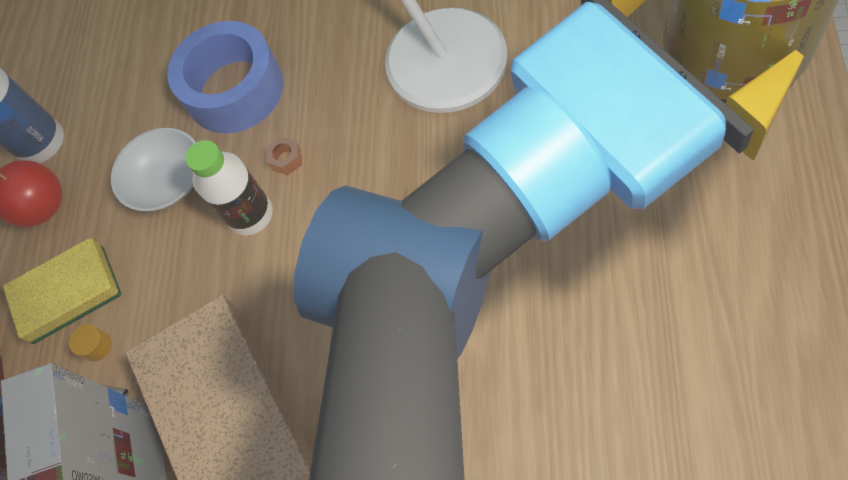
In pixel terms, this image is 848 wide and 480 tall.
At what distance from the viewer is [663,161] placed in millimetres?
379

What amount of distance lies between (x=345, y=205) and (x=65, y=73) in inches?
25.50

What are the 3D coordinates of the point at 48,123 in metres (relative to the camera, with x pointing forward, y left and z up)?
(0.828, 0.401, 0.125)

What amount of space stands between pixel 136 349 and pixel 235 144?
0.24 m

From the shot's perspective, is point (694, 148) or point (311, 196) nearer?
point (694, 148)

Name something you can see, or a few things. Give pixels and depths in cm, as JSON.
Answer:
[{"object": "sponge", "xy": [61, 291], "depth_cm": 74.6}, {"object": "nut", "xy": [278, 150], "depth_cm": 79.4}]

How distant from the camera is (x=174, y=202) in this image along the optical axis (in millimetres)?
766

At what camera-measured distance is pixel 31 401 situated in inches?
21.66

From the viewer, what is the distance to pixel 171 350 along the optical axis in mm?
684

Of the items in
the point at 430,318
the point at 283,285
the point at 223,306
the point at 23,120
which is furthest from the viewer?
the point at 23,120

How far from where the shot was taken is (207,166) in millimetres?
668

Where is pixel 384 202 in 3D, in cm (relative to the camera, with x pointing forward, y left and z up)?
(39.8, 2.0, 1.9)

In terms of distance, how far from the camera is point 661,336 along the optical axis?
66.6cm

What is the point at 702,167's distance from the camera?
2.377ft

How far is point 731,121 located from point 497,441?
36.3 cm

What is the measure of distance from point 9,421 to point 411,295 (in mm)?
365

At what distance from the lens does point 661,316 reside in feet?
2.21

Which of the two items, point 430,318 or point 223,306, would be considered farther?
point 223,306
